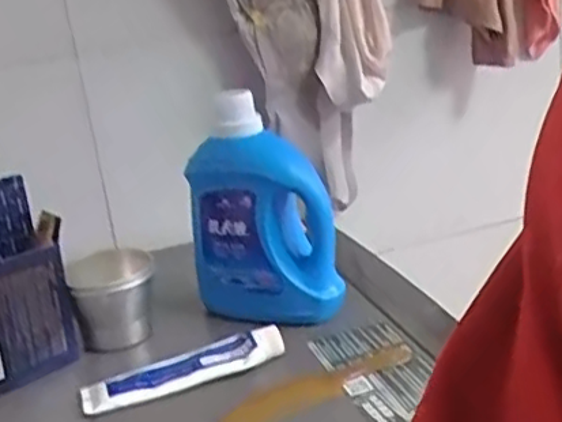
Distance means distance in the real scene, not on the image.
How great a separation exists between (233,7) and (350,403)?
529mm

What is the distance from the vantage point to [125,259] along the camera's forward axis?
2.814ft

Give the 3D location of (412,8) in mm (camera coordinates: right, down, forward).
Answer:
(189, -289, 1093)

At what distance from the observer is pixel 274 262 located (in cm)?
83.5

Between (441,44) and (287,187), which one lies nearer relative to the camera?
(287,187)

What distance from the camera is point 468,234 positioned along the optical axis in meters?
1.274

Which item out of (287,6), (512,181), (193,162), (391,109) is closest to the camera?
(193,162)

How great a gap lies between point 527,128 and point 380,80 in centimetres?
33.0

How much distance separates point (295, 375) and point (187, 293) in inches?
7.25

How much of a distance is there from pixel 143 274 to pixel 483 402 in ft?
1.727

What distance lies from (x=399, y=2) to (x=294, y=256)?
1.480 feet

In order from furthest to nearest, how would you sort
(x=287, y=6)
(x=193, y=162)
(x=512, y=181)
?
(x=512, y=181)
(x=287, y=6)
(x=193, y=162)

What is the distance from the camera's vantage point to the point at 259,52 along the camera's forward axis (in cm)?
101.1

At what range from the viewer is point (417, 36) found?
111.0 centimetres

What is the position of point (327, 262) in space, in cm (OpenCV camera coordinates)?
(5.1, 5.6, 83.8)

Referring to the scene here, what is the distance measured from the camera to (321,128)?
1.091m

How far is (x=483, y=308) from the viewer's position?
37.3cm

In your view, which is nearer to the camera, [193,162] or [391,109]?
[193,162]

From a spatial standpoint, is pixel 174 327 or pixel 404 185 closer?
pixel 174 327

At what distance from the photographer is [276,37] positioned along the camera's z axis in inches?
40.18

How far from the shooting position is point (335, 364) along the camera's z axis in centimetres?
77.6

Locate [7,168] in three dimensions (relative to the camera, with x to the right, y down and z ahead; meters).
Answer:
(-0.394, -0.062, 1.124)

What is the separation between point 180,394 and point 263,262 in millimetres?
173
